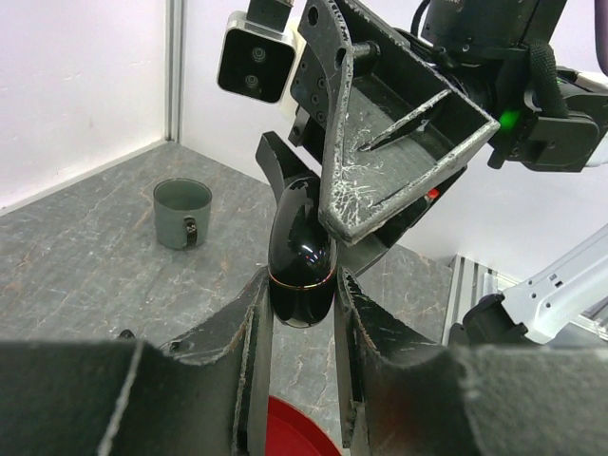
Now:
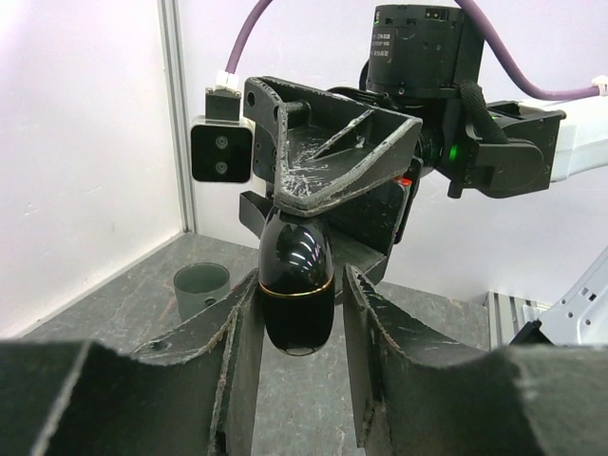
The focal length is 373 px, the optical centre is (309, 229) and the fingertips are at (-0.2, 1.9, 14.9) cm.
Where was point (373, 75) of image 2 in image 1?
[435, 23]
